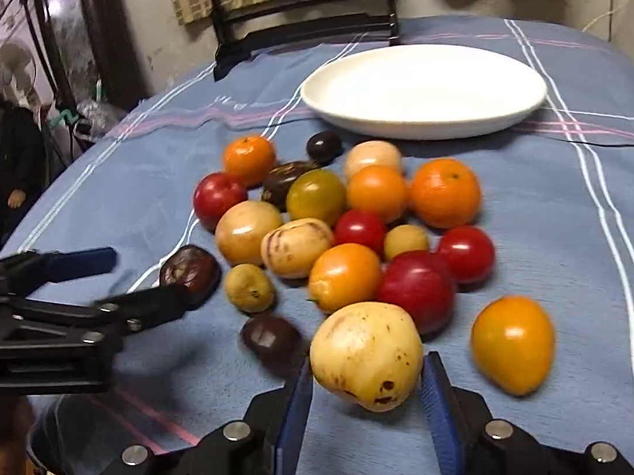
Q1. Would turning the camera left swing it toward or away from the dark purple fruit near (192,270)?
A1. toward

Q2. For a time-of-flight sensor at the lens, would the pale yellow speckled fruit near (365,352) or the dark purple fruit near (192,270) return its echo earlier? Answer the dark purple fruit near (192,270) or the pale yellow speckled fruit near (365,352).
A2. the pale yellow speckled fruit

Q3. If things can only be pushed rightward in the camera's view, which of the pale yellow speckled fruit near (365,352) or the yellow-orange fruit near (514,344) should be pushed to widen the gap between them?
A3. the yellow-orange fruit

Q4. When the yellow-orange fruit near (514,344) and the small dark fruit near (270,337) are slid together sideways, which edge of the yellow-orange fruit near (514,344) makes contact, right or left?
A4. left

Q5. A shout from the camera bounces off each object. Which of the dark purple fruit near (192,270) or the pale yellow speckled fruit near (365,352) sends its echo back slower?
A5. the dark purple fruit

